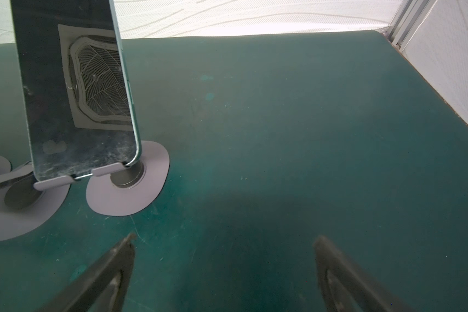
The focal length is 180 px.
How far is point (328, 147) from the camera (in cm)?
20.2
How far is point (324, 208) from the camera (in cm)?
16.5
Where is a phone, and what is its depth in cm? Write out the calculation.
Location: (84, 136)
Edge pixels: (22, 84), (125, 70)
Size in the image = √((125 − 22)² + (84 − 70)²) = 104 px
True size ≈ 7.1 cm
Depth = focal length × true size ÷ size in the image = 180 × 7.1 ÷ 104 = 12.3 cm
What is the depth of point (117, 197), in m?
0.180
